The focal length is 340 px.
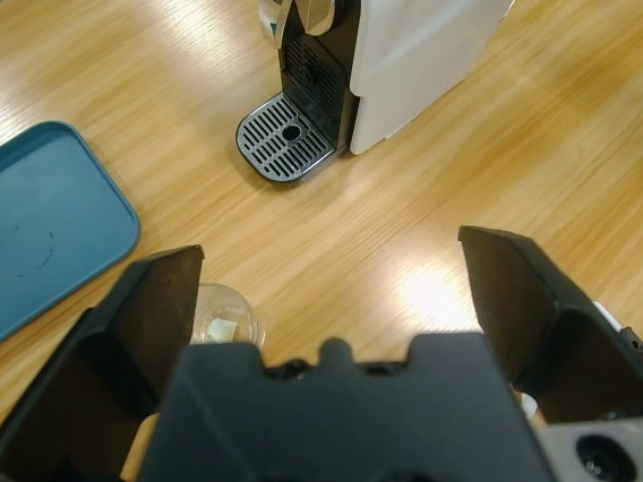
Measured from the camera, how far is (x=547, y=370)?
0.08 meters

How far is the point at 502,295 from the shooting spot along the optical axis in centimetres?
9.3

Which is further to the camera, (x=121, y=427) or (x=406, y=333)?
(x=406, y=333)

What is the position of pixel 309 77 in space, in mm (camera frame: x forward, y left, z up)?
(294, 10, 136)

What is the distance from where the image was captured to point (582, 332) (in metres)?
0.07

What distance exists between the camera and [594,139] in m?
0.39

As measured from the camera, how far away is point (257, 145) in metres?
0.34

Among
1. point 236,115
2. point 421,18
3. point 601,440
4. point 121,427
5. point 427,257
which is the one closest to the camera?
point 601,440

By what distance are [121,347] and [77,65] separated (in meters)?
0.43

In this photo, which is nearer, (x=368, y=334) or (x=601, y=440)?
(x=601, y=440)

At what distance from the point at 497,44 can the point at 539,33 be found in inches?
2.45

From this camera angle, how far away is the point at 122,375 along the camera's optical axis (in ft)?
0.25

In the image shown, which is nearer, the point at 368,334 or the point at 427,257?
the point at 368,334

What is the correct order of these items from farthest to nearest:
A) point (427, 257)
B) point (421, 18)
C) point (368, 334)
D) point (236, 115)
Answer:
point (236, 115)
point (427, 257)
point (368, 334)
point (421, 18)

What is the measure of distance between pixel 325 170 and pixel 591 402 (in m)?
0.32

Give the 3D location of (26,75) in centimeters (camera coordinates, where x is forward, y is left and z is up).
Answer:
(37.7, 31.9, 17.9)

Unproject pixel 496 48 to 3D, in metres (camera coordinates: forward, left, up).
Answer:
(0.418, -0.210, 0.231)

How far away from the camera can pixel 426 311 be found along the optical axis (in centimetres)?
32.7

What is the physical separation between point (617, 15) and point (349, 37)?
1.534ft

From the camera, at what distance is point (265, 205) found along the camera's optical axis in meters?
0.35

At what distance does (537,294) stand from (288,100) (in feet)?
1.07

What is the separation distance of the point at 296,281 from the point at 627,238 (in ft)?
1.20

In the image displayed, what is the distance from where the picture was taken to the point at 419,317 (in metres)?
0.33
